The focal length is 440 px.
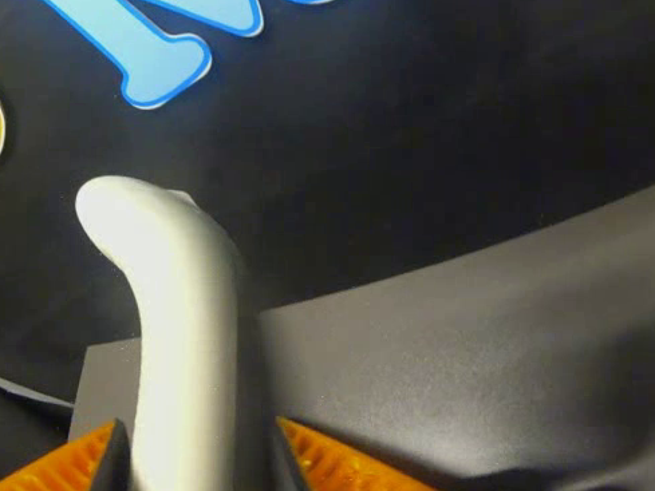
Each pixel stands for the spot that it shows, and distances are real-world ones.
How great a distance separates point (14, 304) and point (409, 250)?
2.289ft

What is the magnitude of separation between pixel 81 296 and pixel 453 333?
2.235 ft

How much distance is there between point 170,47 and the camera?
35.5cm

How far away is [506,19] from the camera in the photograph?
33.3cm

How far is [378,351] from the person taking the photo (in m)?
0.173

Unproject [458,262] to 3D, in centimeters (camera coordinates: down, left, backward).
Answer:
(0.8, -5.4, -17.4)

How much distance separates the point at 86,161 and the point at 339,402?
44.9cm

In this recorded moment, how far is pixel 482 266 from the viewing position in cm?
16.8

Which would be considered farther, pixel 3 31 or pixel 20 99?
pixel 20 99

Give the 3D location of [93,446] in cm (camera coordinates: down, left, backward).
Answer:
(7.3, 6.6, -10.7)

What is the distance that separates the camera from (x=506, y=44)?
35.5 centimetres

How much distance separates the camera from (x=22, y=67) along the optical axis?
1.126 feet

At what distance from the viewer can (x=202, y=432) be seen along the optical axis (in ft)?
0.376

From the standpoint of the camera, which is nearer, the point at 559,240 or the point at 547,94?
the point at 559,240

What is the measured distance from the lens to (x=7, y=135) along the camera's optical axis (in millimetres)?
407

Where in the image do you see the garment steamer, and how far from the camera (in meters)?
(177,385), 0.120 meters

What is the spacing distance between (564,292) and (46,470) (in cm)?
18.0

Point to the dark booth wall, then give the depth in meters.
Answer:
(524, 35), 0.344 meters

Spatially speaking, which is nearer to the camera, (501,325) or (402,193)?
(501,325)
